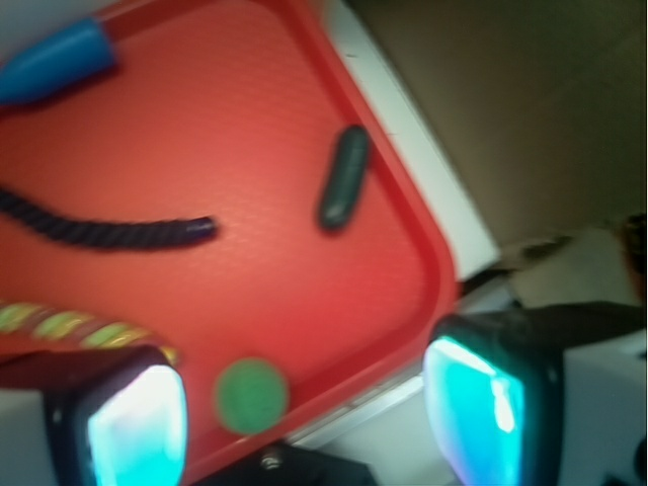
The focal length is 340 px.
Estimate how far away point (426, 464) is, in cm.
21.0
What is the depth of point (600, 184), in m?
0.155
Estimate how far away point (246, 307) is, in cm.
20.7
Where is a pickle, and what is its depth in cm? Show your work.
Location: (344, 176)
Edges: (329, 231), (361, 127)
Size in pixels = sqrt((361 - 329)^2 + (231 - 127)^2) = 109 px
Actual size: about 6.9 cm
Distance from the camera = focal length * actual size / size in pixels = 340 * 6.9 / 109 = 21.5 cm
